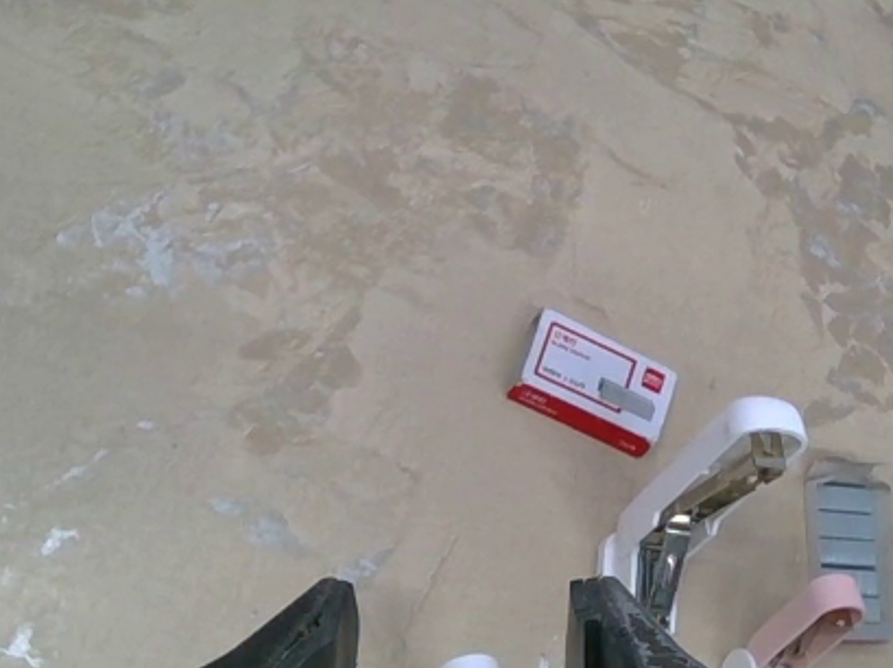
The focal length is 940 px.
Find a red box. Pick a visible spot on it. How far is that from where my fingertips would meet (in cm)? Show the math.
Where the fingertips would meet: at (473, 600), depth: about 14.8 cm
Red box: at (592, 378), depth: about 40.8 cm
Ahead = object depth - fingertip depth = 40.8 - 14.8 = 26.0 cm
Right of the fingertips: about 3.8 cm
Down from the fingertips: about -5.2 cm
Straight-line distance = sqrt(ahead^2 + right^2 + down^2) = sqrt(26.0^2 + 3.8^2 + (-5.2)^2) = 26.8 cm
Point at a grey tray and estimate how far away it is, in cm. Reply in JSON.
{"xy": [854, 546], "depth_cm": 44.9}
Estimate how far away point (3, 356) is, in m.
0.340
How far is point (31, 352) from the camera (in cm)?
34.4
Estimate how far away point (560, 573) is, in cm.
39.9
